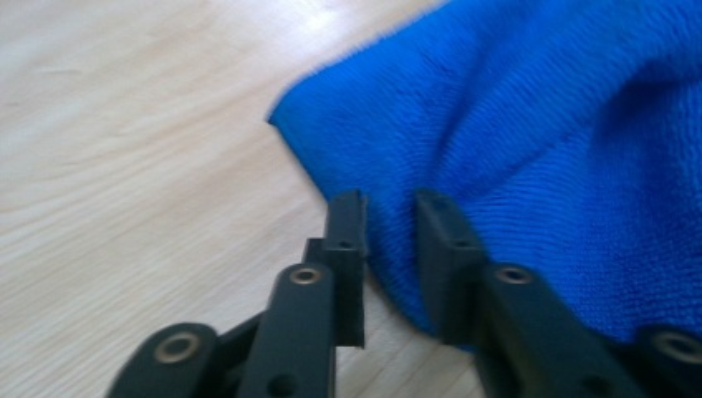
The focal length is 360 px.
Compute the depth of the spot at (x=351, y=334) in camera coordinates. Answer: 3.1 inches
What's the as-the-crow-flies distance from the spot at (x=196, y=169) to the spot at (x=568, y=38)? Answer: 5.6 inches
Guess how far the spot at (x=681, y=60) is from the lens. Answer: 3.9 inches
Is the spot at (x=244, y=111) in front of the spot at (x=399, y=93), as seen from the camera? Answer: no
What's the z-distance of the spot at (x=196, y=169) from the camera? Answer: 5.6 inches
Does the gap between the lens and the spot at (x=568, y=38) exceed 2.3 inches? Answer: yes
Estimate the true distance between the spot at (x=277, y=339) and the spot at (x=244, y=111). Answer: 4.8 inches
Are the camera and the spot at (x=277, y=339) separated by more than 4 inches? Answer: no
